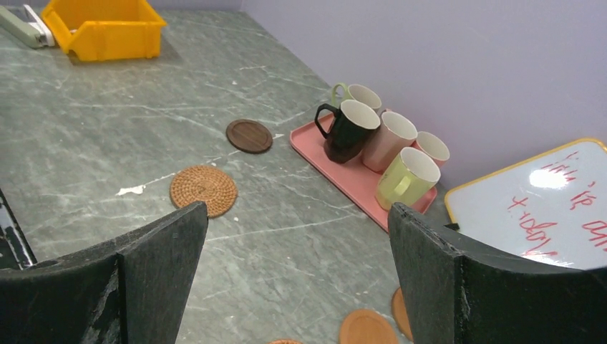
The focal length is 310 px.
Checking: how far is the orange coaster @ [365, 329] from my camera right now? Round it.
17in
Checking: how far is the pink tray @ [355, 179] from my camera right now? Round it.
25in
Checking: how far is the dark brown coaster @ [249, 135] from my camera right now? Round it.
24in
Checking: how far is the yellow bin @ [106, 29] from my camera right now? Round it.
22in
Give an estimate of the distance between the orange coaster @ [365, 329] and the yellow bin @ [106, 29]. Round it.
26in
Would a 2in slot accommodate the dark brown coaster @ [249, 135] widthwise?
nope
